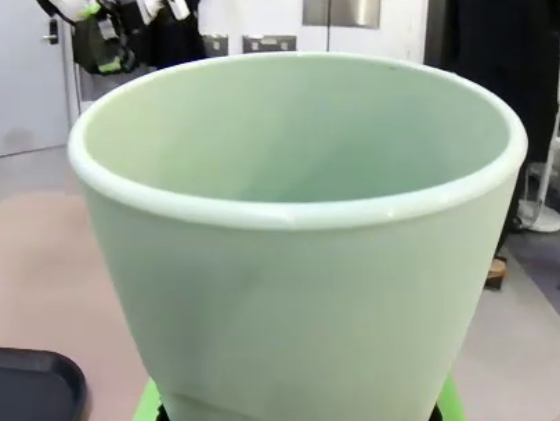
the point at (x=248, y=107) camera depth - 0.12 meters
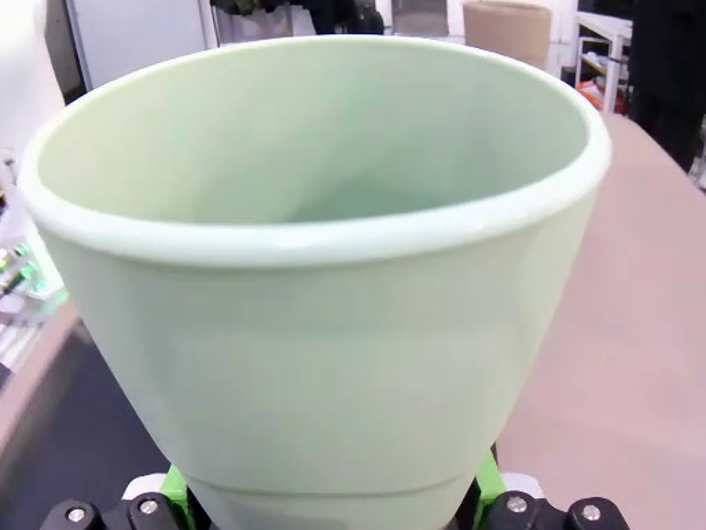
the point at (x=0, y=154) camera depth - 0.47 meters
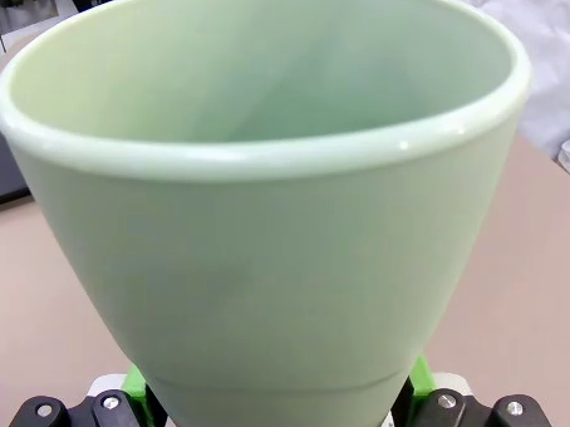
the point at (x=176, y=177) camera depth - 0.05 meters
